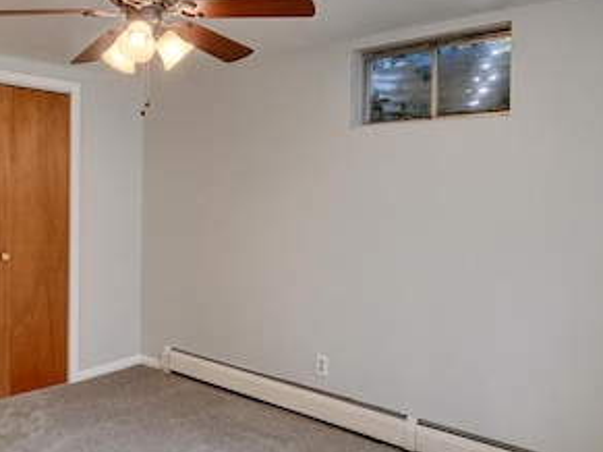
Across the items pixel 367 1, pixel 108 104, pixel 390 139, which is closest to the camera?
pixel 367 1

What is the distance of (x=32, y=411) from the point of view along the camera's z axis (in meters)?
3.39

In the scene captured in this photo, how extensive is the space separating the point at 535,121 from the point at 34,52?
2.87 metres

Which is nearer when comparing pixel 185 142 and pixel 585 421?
pixel 585 421

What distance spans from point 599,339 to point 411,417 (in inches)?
39.5

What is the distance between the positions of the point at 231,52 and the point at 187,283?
2410mm

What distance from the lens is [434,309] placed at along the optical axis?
133 inches

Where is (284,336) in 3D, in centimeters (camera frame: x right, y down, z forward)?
(-14, 73, 391)

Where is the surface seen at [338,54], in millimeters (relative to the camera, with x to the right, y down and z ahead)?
(189, -1036, 3602)

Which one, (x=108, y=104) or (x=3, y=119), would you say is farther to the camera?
(x=108, y=104)

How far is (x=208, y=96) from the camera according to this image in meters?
4.17

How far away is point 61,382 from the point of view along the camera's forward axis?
3.96 metres

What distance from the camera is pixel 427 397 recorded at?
11.2 ft

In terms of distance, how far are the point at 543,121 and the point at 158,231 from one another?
272 centimetres

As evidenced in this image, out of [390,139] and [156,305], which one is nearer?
[390,139]

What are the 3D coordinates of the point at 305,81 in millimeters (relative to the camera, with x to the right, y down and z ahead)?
(-6, -917, 3739)

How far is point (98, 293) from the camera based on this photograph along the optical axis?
4231mm

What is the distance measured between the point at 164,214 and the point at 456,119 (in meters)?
2.24

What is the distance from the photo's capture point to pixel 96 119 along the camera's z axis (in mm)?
4146

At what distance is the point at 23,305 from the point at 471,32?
320 cm

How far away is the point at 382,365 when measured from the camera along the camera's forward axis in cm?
356

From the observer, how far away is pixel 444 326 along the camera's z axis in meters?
3.36

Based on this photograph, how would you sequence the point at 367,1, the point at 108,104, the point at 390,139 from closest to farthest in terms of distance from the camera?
the point at 367,1
the point at 390,139
the point at 108,104
